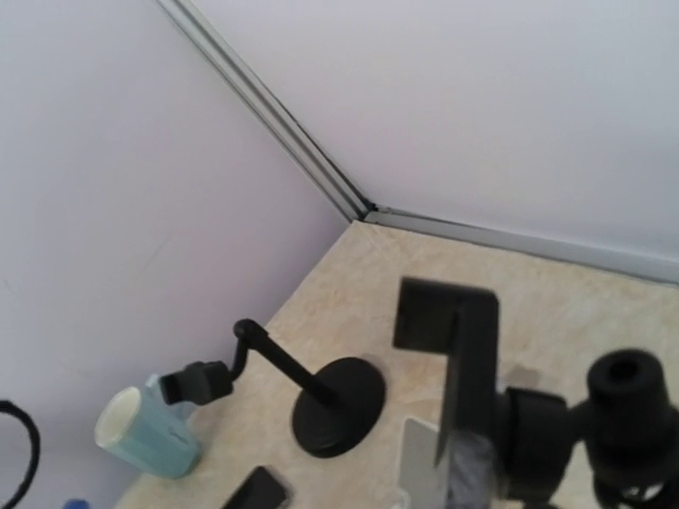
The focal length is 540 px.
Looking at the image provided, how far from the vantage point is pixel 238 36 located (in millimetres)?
661

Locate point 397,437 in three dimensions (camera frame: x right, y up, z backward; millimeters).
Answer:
(58, -168, -482)

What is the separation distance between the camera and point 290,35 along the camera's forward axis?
1.891 ft

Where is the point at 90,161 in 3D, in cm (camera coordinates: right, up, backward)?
(-31.2, 11.9, -65.3)

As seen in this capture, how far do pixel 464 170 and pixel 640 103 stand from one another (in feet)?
0.803

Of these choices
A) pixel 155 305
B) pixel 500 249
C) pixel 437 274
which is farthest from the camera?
pixel 155 305

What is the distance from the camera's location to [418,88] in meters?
0.501

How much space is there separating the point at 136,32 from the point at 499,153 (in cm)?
48.5

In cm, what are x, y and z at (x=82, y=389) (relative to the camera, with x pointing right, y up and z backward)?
(-34.3, -18.3, -68.6)

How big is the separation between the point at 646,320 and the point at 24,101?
0.704m

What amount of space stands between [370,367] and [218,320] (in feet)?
1.016

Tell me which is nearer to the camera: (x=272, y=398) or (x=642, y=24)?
(x=642, y=24)

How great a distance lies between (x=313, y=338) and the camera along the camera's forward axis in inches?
26.40

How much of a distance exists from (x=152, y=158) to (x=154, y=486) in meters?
0.435

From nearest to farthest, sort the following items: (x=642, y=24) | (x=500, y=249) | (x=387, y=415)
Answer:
(x=642, y=24), (x=387, y=415), (x=500, y=249)

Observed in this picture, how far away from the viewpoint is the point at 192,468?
638 millimetres

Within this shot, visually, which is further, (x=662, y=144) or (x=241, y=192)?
(x=241, y=192)

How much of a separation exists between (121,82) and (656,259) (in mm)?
645

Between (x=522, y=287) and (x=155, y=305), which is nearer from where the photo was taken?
(x=522, y=287)

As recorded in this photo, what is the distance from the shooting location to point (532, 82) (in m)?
0.391

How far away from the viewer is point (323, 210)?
2.775 ft

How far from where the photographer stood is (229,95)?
73.8 cm

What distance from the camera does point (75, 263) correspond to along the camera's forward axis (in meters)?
0.661
